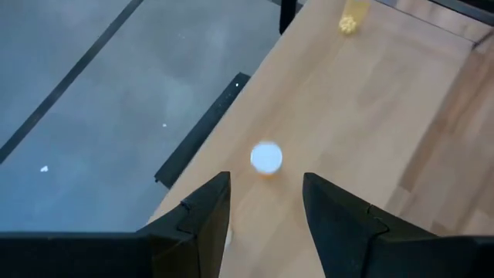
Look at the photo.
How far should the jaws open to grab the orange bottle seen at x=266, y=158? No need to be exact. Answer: about 3 cm
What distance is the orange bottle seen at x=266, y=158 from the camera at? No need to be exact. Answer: about 21 cm
